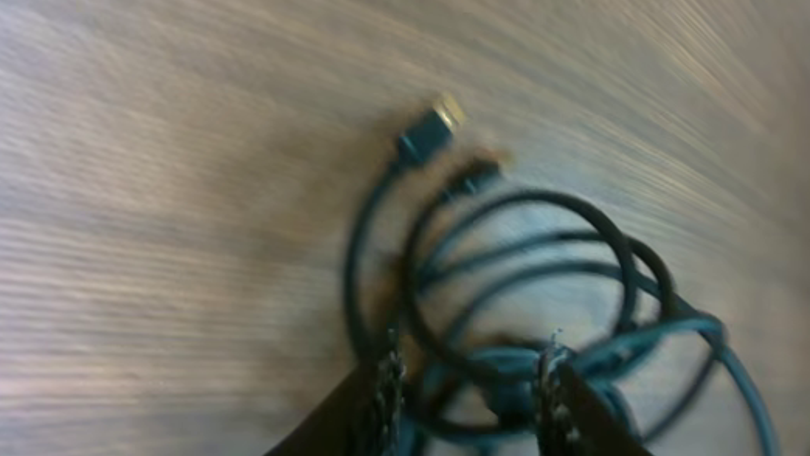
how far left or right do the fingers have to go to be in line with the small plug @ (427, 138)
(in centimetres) 1.7 left
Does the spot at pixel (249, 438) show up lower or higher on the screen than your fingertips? lower
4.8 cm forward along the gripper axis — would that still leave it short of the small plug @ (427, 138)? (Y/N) Y
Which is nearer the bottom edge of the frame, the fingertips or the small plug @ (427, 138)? the fingertips
